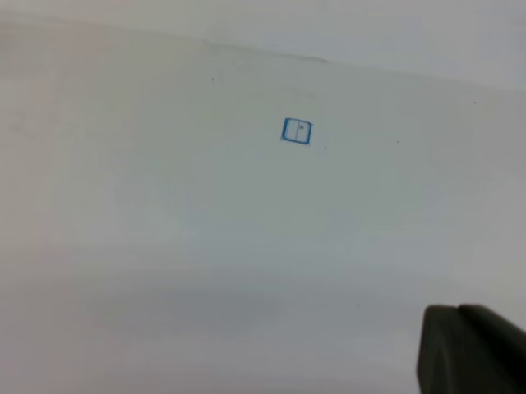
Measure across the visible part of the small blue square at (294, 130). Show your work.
Real size ~ 2.5 cm
Edges: (284, 128), (310, 134)
Size in pixels = sqrt((310 - 284)**2 + (134 - 128)**2) = 27 px
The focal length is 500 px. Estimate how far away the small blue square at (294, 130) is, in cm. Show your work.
Distance = focal length * real size / size in pixels = 500 * 2.5 / 27 = 46.3 cm
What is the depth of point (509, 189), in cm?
47.0
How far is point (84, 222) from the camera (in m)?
0.337
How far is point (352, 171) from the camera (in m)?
0.440
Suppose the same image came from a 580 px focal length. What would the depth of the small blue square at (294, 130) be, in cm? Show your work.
Distance = focal length * real size / size in pixels = 580 * 2.5 / 27 = 53.7 cm
